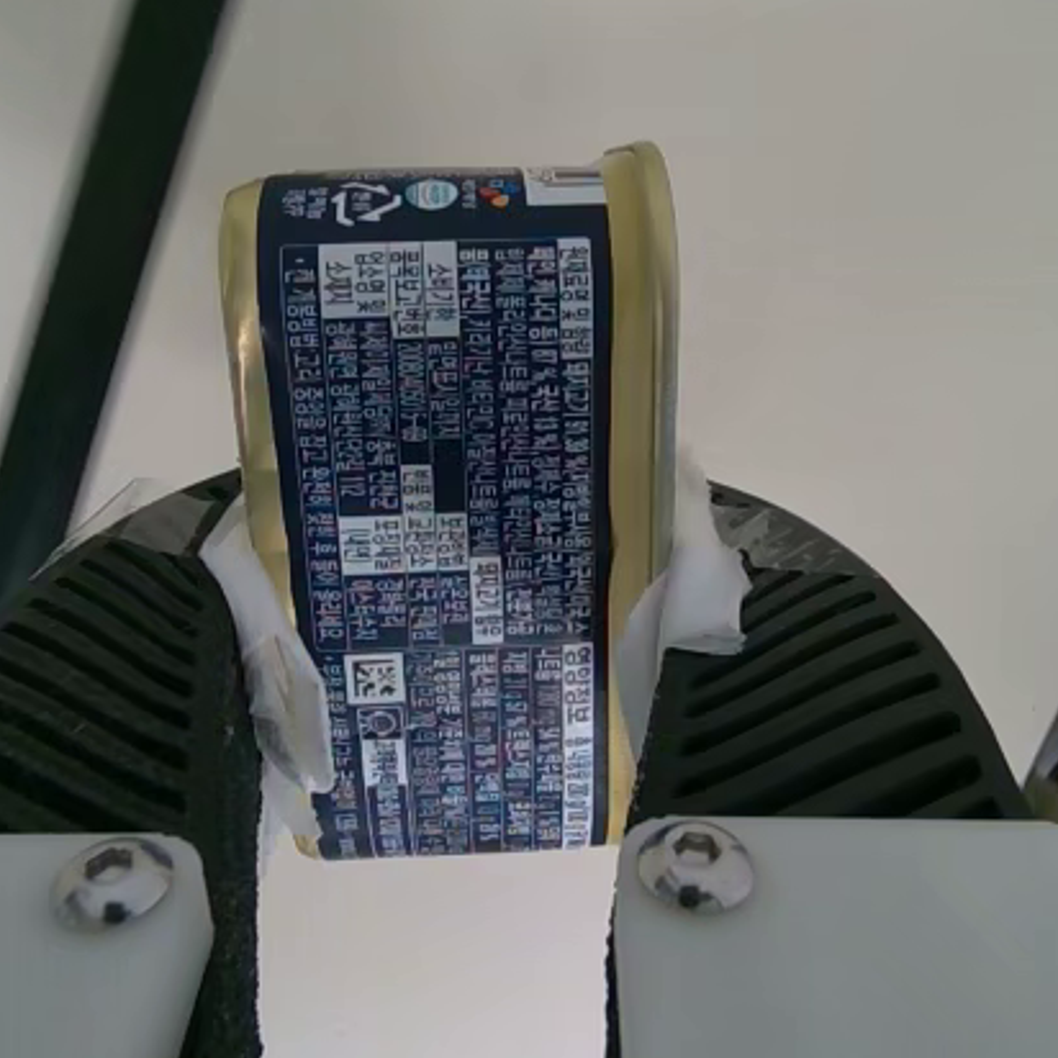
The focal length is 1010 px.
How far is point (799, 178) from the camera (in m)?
0.252
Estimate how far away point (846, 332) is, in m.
0.268
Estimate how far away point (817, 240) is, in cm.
25.8
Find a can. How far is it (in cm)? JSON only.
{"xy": [453, 337], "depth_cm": 9.9}
